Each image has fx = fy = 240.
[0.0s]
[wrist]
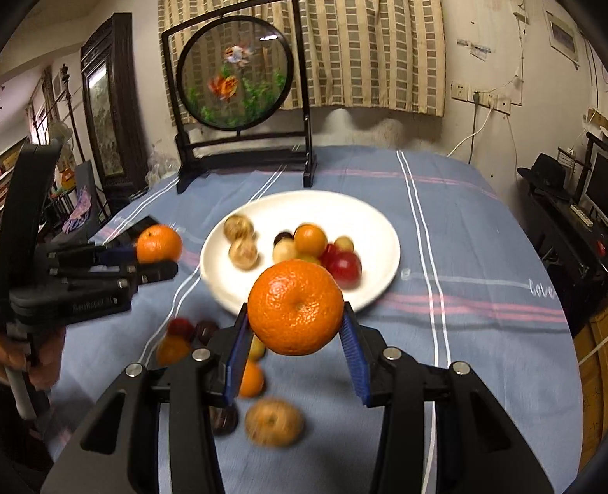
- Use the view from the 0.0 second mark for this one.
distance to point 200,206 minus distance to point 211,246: 14.9cm
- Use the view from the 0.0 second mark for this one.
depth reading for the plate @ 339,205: 37.5cm
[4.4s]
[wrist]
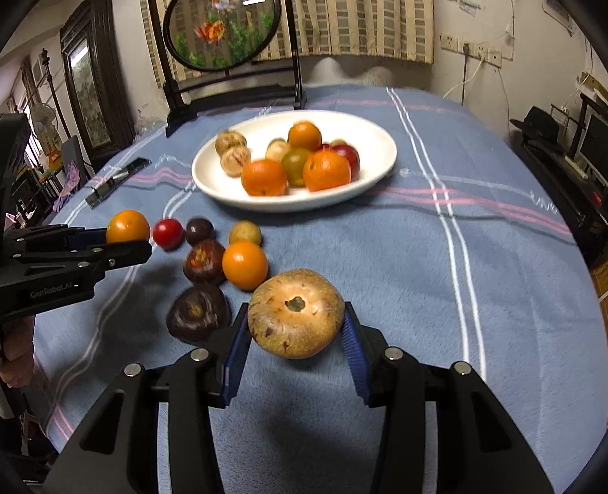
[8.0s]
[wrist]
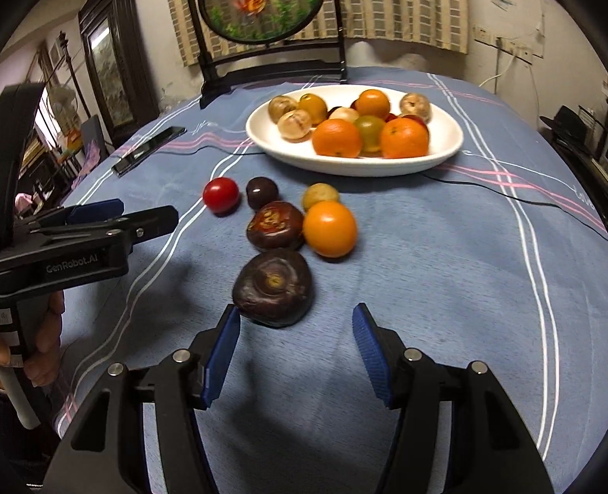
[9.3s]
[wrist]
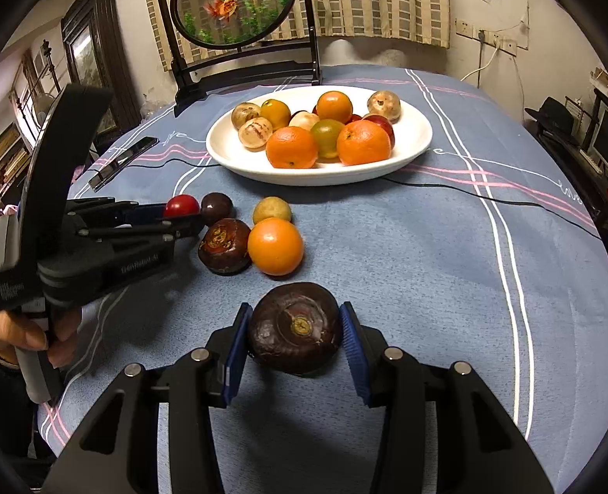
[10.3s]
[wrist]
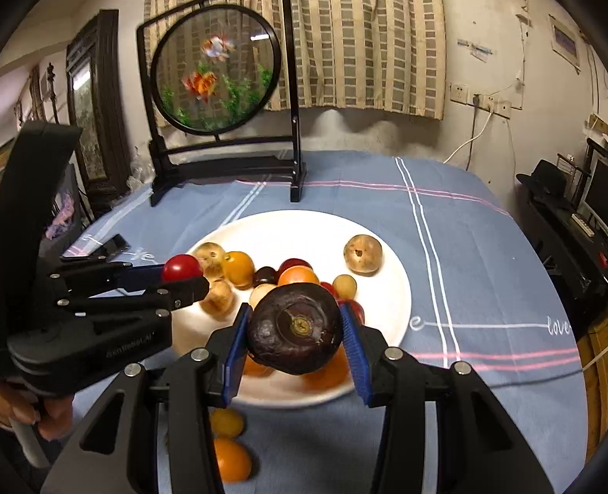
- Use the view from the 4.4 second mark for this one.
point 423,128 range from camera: 33.6cm
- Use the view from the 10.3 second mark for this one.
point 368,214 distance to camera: 36.2cm
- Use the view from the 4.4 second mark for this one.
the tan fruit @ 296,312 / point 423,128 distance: 39.0cm
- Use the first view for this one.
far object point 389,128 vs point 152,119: point 152,119
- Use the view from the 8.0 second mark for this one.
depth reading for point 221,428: 9.5cm
